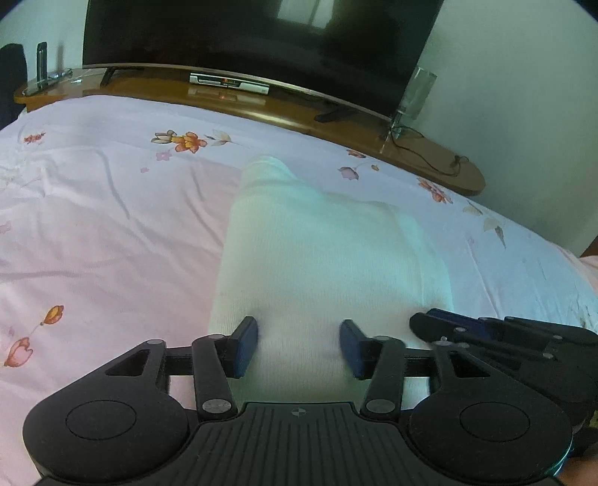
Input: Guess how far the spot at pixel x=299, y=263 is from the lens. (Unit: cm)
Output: 18.2 centimetres
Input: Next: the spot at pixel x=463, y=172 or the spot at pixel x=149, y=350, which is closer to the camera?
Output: the spot at pixel x=149, y=350
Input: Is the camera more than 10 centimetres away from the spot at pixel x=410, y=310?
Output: yes
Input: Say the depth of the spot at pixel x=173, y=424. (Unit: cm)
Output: 5.0 centimetres
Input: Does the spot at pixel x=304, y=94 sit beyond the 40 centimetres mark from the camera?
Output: yes
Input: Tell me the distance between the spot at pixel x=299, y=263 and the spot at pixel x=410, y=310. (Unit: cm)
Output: 8.9 centimetres
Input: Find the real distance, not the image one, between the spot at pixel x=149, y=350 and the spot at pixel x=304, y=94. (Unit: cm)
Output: 91.6 centimetres
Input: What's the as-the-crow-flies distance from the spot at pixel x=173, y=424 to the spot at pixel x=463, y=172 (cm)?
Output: 110.3 centimetres
